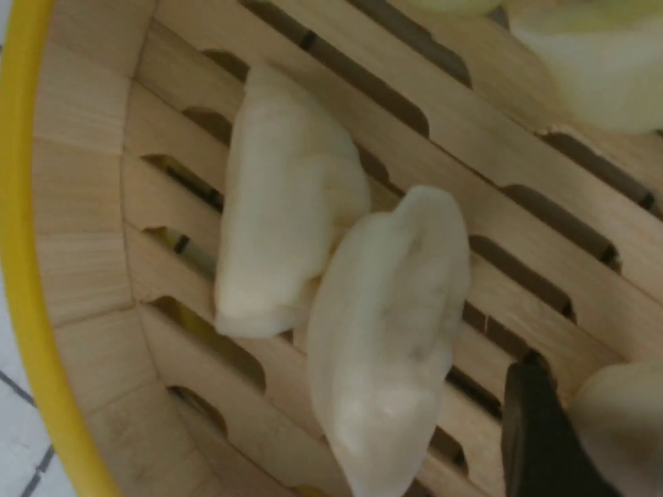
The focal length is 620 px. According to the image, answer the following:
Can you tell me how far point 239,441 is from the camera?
17.7 cm

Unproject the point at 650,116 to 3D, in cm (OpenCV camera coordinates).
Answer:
(7.4, -3.1, 14.3)

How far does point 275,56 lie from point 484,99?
5.4cm

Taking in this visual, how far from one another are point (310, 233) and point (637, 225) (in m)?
0.079

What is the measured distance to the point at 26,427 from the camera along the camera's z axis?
0.197 m

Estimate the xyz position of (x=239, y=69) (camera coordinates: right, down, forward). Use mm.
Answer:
(-24, -47, 169)

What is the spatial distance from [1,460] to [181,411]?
0.064 m

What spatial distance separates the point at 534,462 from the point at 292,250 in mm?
87

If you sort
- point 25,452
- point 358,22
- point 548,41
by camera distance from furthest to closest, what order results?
point 25,452 > point 358,22 > point 548,41

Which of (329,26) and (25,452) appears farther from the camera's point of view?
(25,452)

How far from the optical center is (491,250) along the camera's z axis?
0.513 feet

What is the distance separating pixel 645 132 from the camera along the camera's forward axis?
0.477 ft

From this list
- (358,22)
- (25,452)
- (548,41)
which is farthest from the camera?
(25,452)

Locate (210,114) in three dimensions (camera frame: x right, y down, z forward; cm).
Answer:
(-3.3, -3.6, 17.2)

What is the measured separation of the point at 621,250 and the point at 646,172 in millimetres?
19

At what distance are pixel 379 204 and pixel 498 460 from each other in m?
0.072

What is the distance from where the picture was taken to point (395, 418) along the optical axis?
14.1 centimetres

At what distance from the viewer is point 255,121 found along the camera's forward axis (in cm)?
15.8

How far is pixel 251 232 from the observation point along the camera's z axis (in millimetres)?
155

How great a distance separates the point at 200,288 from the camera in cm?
17.5

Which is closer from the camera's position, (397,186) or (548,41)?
(548,41)

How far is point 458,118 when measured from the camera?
15.4cm
